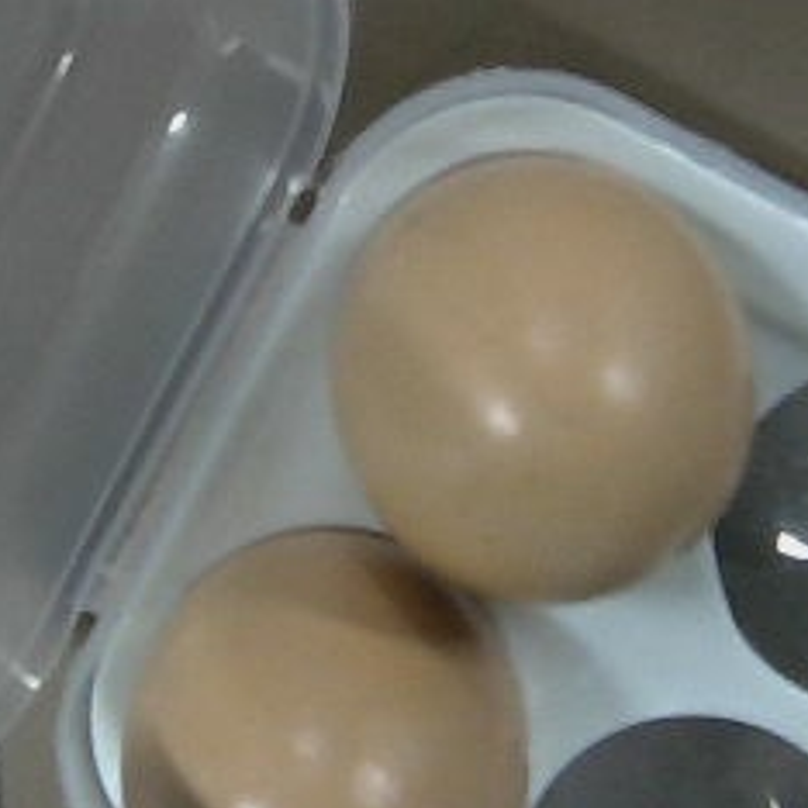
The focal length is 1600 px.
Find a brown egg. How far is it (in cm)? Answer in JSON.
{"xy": [329, 719], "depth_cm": 15.5}
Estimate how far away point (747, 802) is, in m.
0.197
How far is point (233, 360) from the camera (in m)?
0.186
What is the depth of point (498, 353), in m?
0.149
